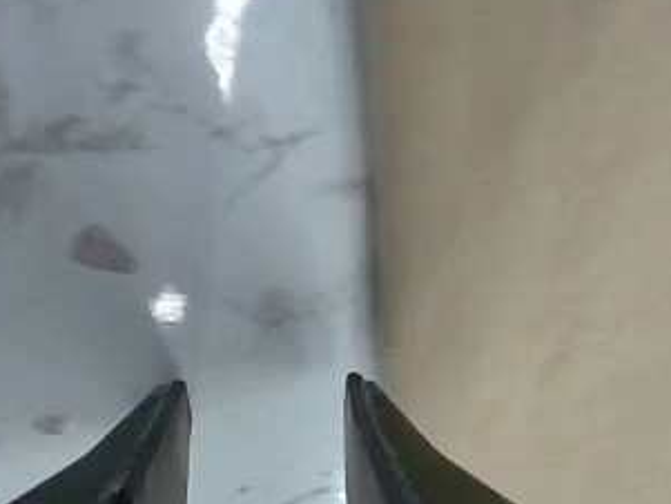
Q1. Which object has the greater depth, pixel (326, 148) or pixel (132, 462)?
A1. Pixel (326, 148)

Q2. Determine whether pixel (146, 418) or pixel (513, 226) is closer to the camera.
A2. Pixel (146, 418)

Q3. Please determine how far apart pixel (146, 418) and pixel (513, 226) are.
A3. 0.074 m

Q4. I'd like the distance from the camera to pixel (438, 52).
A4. 0.135 m

